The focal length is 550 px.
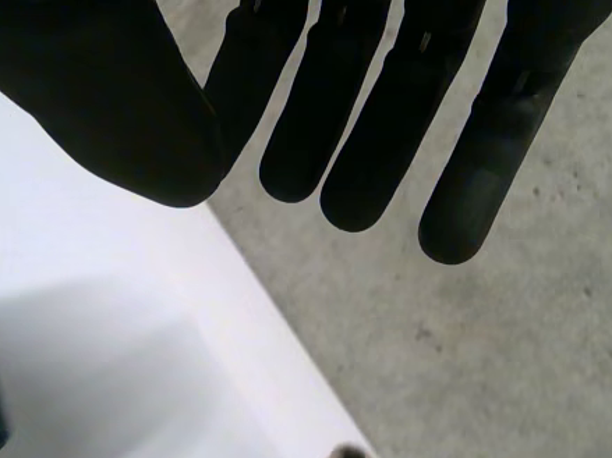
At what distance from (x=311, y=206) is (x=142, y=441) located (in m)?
0.322

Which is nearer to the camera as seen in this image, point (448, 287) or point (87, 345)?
point (87, 345)

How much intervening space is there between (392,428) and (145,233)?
0.310 m

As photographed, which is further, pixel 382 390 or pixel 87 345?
pixel 382 390

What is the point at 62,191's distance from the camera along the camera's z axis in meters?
0.335

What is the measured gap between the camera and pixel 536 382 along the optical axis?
0.503 m

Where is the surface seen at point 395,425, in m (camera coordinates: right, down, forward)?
(0.087, 0.192, 0.534)

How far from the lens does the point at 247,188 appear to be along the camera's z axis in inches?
21.89

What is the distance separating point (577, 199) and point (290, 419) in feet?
1.019

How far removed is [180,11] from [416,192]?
0.302 meters

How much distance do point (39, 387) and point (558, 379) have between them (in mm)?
441

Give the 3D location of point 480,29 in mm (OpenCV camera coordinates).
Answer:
(154, -177, 499)

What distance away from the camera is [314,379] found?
517 millimetres

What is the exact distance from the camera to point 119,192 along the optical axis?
401mm

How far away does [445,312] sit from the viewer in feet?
1.700

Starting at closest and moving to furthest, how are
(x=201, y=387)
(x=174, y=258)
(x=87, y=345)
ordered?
(x=87, y=345)
(x=201, y=387)
(x=174, y=258)

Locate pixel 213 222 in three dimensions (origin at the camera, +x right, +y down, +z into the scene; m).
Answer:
(-0.093, -0.007, 0.550)

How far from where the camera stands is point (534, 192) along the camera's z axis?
0.496 meters

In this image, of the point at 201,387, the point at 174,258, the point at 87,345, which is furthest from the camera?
the point at 174,258

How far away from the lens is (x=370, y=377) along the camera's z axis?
0.537m

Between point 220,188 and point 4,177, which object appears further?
point 220,188

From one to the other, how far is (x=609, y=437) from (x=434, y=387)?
0.156m

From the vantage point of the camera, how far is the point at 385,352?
0.532 meters
